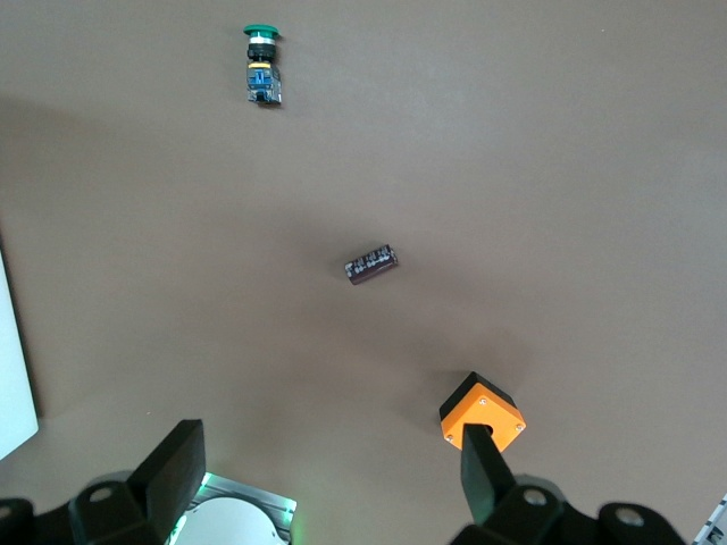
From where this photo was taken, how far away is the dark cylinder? about 53.7 cm
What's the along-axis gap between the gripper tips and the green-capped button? about 34.3 cm
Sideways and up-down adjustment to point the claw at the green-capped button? 10.0 cm left / 24.6 cm up
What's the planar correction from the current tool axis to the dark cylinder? 2.1 cm right / 2.9 cm up
